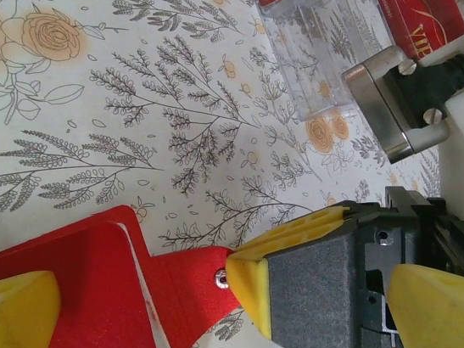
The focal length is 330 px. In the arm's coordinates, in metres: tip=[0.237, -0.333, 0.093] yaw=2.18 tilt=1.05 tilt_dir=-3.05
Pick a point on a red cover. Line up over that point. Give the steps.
Red cover: pixel (103, 328)
Where the gripper would land: (123, 291)
Gap right in the image ≈ -0.005 m
Gap up in the image ≈ -0.015 m
Image right, in the arm's axes = (cos(yaw), sin(yaw)) = (cos(2.18), sin(2.18)) = (-0.572, 0.820)
Image up, in the arm's axes = (-sin(yaw), cos(yaw)) = (-0.820, -0.572)
Move = gap right × image right + gap up × image up = -0.005 × (-0.572, 0.820) + (-0.015) × (-0.820, -0.572) = (0.015, 0.004) m
Goal = tip + move = (0.237, -0.333) + (0.015, 0.004) = (0.252, -0.329) m
Length of the move = √(0.015² + 0.004²) = 0.016 m
Lined up before moving (within 0.02 m)? 0.016 < 0.02, so yes
